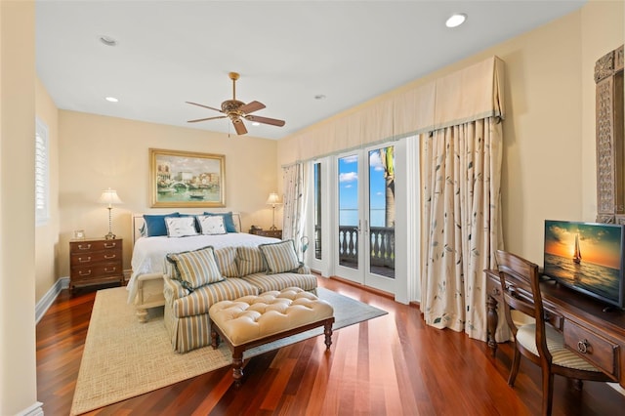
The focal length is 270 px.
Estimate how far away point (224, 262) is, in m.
3.133
